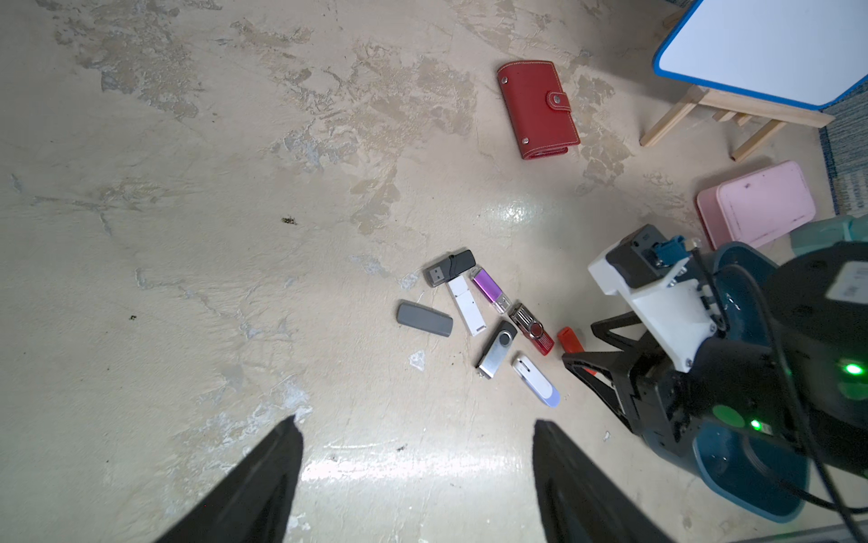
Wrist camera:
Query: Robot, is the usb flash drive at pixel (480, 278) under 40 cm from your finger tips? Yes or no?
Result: Yes.
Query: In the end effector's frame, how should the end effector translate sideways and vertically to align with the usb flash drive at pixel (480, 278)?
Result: Right: 5.8 cm; down: 6.3 cm.
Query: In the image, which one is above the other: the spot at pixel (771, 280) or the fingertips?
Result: The spot at pixel (771, 280).
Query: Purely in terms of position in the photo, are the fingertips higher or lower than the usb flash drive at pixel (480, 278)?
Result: Lower.
